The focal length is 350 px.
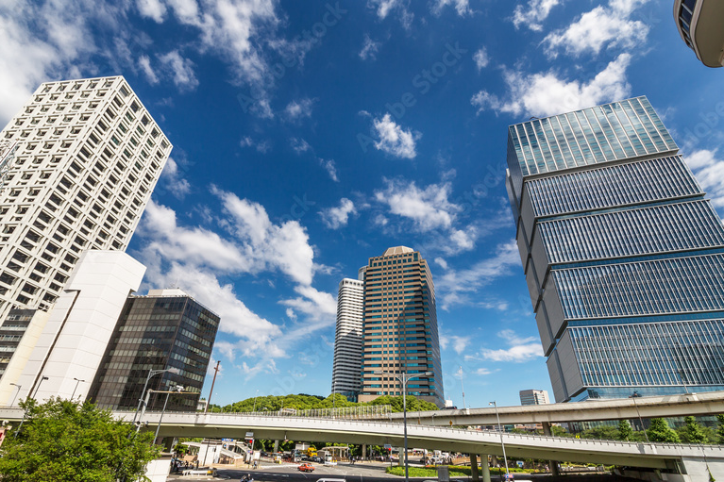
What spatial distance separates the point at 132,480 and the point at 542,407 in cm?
6139

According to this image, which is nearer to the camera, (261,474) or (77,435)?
(77,435)

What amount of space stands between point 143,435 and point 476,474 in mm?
53088

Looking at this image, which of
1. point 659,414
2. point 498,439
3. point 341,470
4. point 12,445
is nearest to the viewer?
point 12,445

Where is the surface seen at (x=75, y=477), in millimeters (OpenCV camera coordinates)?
(-17799, 14597, 20765)

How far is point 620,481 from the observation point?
195 ft

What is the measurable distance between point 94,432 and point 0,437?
7.32 metres

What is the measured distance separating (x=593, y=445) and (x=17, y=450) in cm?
6195

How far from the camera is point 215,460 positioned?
76.3 metres

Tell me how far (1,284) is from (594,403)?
121m

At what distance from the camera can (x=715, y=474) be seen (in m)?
47.5

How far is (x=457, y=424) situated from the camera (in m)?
68.9

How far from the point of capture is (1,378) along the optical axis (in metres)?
71.3

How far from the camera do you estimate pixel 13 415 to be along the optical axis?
5254 centimetres

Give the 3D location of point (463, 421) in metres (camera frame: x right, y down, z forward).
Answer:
(18.90, 34.51, 68.37)

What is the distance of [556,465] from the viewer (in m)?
66.9

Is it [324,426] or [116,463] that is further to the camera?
[324,426]

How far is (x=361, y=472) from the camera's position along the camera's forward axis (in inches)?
2757

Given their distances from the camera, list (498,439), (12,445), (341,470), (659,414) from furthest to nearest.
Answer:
(341,470)
(659,414)
(498,439)
(12,445)

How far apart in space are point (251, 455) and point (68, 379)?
144 feet

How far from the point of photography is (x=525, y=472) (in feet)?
260

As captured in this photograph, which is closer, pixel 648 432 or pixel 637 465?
pixel 637 465

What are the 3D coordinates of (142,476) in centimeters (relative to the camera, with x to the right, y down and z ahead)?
(-1746, 1857, 2679)
